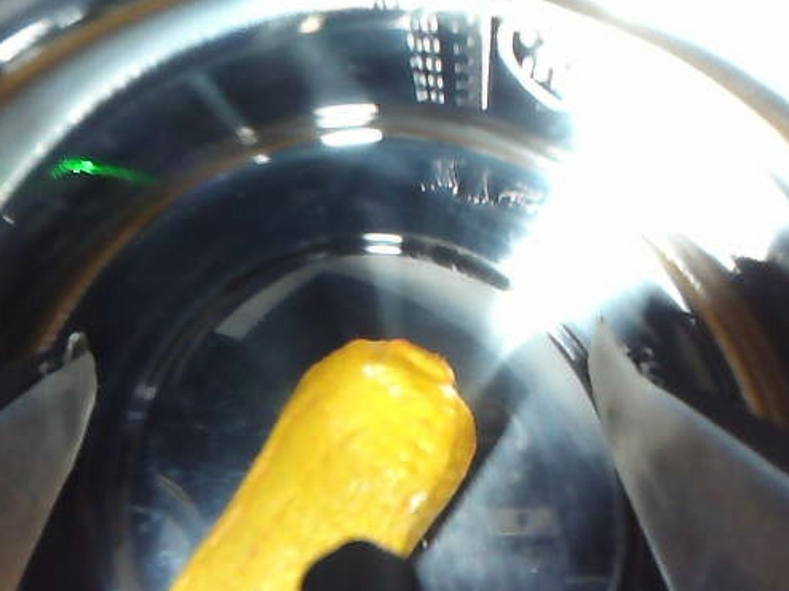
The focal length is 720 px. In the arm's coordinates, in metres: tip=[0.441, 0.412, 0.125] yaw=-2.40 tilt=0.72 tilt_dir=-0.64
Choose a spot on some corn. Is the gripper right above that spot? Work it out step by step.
Corn: at (352, 467)
Where the gripper would land: (355, 363)
Offset right in the picture ~ -0.001 m
Offset up in the picture ~ -0.020 m
Picture right, in the arm's axes = (cos(yaw), sin(yaw)) = (cos(-2.40), sin(-2.40)) = (-0.737, -0.675)
Picture up, in the arm's axes = (-sin(yaw), cos(yaw)) = (0.675, -0.737)
Move = offset right * picture right + offset up * picture up = -0.001 * (-0.737, -0.675) + (-0.020) * (0.675, -0.737) = (-0.013, 0.015) m
New position = tip + move = (0.441, 0.412) + (-0.013, 0.015) = (0.428, 0.427) m
Distance to move = sqrt((-0.013)**2 + 0.015**2) = 0.01985 m
Lined up (within 0.02 m)? 0.01985 < 0.02, so yes
